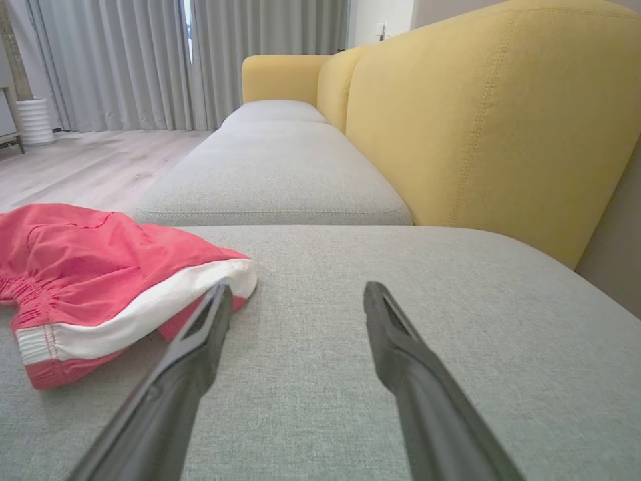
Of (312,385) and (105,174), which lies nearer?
(312,385)

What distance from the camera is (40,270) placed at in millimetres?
217

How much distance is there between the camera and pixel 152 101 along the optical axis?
3.300 metres

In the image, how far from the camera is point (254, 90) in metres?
2.634

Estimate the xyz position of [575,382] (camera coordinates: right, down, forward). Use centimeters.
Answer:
(17.8, 9.9, 23.1)

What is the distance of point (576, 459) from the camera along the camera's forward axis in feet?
0.592

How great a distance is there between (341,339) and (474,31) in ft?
1.890

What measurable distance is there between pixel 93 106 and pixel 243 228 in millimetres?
3825

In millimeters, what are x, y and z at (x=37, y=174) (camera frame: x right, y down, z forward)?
(-1752, -415, 1902)

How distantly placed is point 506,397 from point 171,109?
3.837m

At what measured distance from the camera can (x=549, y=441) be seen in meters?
0.188

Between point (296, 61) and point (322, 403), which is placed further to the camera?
point (296, 61)

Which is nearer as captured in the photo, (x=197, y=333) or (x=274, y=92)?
(x=197, y=333)

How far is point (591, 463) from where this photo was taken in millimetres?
178

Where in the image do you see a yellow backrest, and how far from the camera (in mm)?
(499, 120), 534 mm

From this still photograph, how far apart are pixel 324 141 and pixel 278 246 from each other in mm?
766

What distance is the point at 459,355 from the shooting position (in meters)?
0.243

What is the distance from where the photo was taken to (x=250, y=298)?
0.277 metres
